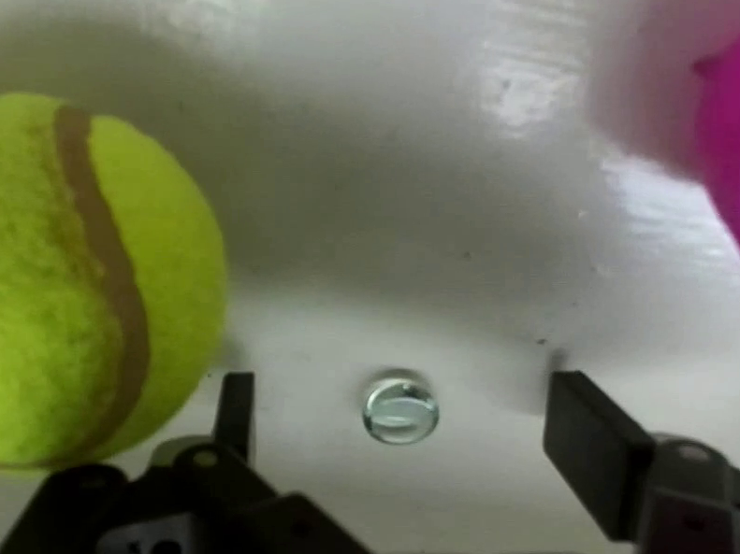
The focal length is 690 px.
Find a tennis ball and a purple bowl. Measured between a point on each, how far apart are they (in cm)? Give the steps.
Tennis ball: pixel (22, 283), depth ≈ 9.2 cm
Purple bowl: pixel (738, 132), depth ≈ 10.5 cm
Gap across the image ≈ 10.7 cm
Depth gap = 10.5 - 9.2 = 1.3 cm
Distance = √(gap across the image² + depth gap²) = √(10.7² + 1.3²) = 10.8 cm
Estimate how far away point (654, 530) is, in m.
0.093
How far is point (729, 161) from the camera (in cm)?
10.7
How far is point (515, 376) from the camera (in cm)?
16.8
